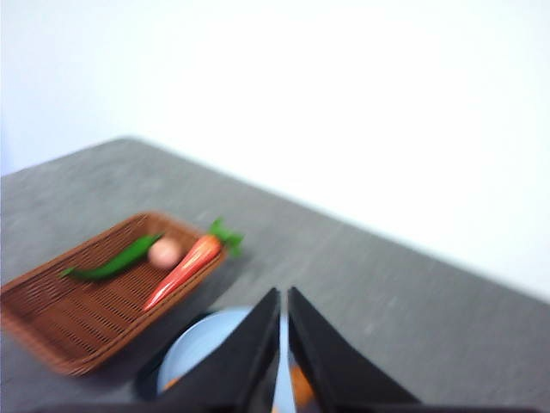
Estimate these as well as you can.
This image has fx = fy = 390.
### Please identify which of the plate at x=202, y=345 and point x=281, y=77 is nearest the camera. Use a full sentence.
Looking at the plate at x=202, y=345 and point x=281, y=77, the camera sits closer to the plate at x=202, y=345.

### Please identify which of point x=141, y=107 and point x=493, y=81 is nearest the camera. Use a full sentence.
Looking at point x=141, y=107 and point x=493, y=81, the camera sits closer to point x=493, y=81.

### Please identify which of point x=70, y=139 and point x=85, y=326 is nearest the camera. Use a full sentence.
Looking at point x=70, y=139 and point x=85, y=326, the camera sits closer to point x=85, y=326.

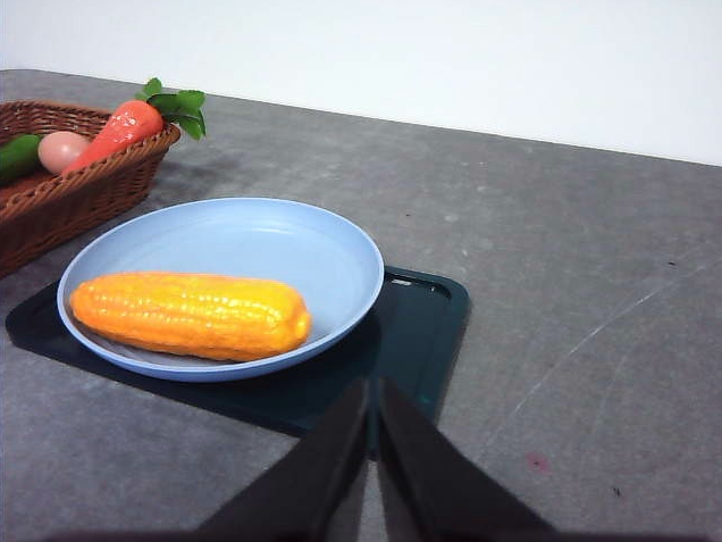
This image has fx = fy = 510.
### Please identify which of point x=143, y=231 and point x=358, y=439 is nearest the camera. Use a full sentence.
Looking at point x=143, y=231 and point x=358, y=439, the camera sits closer to point x=358, y=439.

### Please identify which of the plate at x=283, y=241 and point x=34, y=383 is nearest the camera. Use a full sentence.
Looking at the plate at x=283, y=241 and point x=34, y=383, the camera sits closer to point x=34, y=383.

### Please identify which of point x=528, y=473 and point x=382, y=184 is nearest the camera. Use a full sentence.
Looking at point x=528, y=473 and point x=382, y=184, the camera sits closer to point x=528, y=473.

